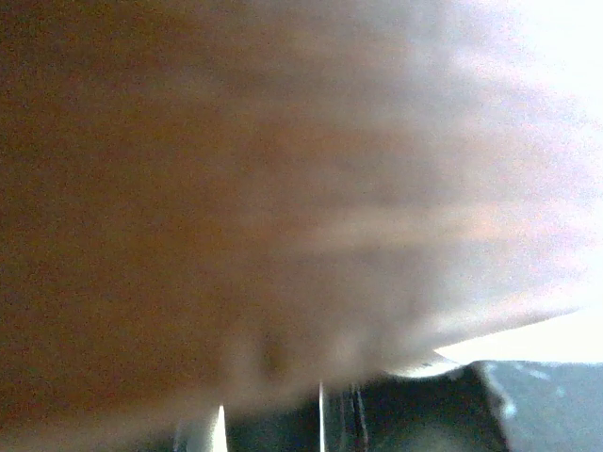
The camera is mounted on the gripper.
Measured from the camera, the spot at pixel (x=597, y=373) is 0.036 meters away.
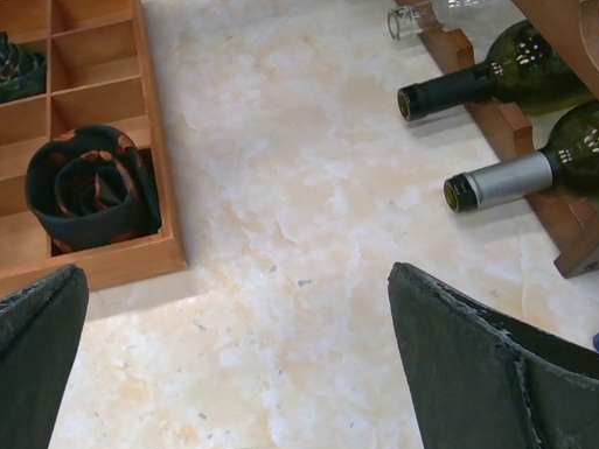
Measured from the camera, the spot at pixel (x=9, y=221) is 0.401 meters away.
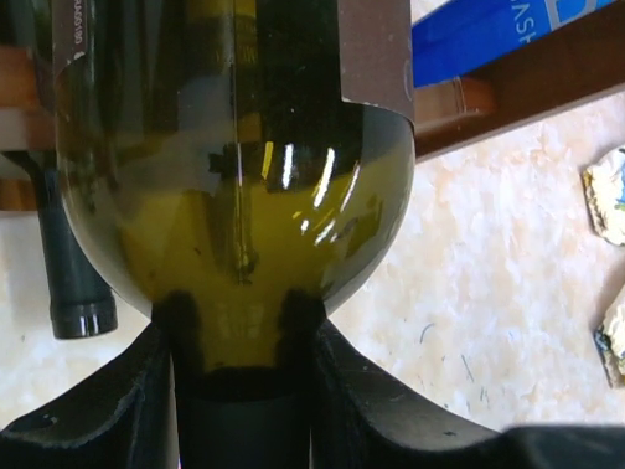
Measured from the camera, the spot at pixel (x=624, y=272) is 0.623 meters away.
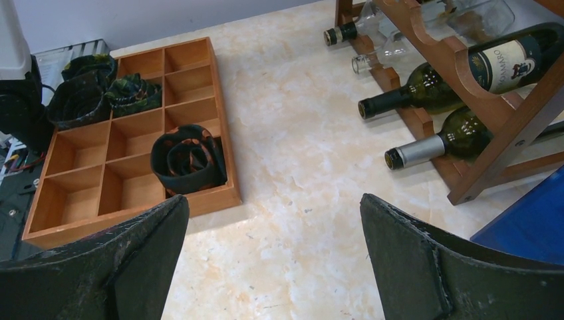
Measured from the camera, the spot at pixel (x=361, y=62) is 0.477 meters away.
